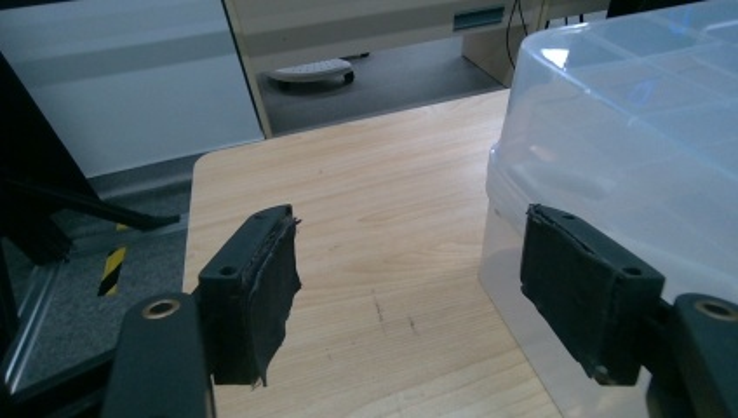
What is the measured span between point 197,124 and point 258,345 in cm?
145.9

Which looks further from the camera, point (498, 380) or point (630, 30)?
point (498, 380)

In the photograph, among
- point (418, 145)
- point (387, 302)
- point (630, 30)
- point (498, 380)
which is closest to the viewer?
point (630, 30)

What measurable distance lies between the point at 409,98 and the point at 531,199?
164.1 centimetres

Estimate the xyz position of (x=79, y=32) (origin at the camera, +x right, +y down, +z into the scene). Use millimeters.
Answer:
(-840, -509, 1083)

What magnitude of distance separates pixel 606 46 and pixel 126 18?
131.5 cm

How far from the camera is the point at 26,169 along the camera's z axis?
1043mm

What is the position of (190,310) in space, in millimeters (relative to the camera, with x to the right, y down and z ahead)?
(-31, 18, 64)

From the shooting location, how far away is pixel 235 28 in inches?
47.94

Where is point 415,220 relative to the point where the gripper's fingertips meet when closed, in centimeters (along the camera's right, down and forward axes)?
(3.3, 0.4, 24.3)

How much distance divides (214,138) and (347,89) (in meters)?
0.728

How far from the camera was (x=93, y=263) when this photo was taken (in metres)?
1.143

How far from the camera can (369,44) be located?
4.539 feet

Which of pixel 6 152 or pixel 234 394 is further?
pixel 6 152

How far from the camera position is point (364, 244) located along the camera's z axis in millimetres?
338

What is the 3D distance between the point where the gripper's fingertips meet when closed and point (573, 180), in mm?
104

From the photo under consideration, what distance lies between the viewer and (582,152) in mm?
163

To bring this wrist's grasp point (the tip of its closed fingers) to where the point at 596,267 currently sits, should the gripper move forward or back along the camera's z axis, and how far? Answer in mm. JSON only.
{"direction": "back", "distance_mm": 40}

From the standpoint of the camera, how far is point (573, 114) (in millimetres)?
161

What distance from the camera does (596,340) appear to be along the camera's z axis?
0.240 feet

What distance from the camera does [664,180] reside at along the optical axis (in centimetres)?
13.3

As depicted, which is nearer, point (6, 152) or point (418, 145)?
point (418, 145)

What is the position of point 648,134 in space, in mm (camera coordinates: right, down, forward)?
(99, -26, 133)

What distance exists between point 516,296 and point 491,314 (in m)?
0.033

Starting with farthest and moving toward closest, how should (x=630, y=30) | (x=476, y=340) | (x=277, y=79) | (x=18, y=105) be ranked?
(x=277, y=79), (x=18, y=105), (x=476, y=340), (x=630, y=30)

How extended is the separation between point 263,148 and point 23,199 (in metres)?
1.006

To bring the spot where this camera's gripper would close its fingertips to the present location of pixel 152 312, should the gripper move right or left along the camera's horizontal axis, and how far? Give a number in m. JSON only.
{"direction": "left", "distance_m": 0.047}
